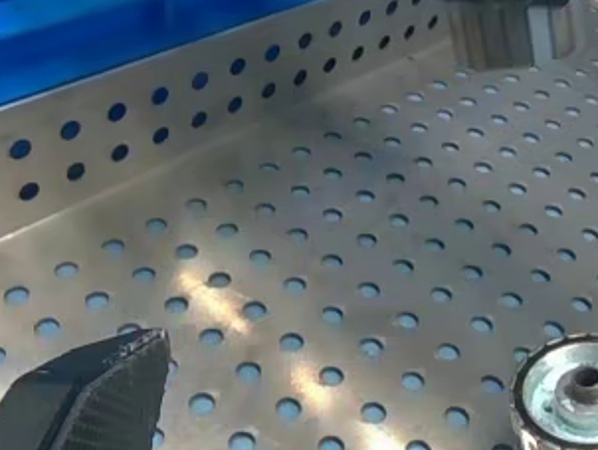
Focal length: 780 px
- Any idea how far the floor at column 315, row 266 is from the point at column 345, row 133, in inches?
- 2.9in
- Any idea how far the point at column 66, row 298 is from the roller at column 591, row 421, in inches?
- 5.9in
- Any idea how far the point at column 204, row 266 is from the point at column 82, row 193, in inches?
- 2.0in
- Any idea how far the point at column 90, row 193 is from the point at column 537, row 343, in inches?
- 6.0in
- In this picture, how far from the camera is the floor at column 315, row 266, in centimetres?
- 24.9cm
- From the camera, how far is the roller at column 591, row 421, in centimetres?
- 18.2cm
